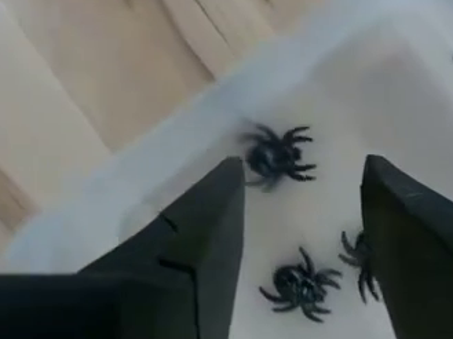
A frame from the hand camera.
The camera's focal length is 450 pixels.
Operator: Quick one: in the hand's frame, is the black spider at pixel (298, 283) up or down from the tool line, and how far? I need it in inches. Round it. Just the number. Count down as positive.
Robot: 3
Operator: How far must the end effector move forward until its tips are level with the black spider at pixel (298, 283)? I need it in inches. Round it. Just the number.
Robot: 2
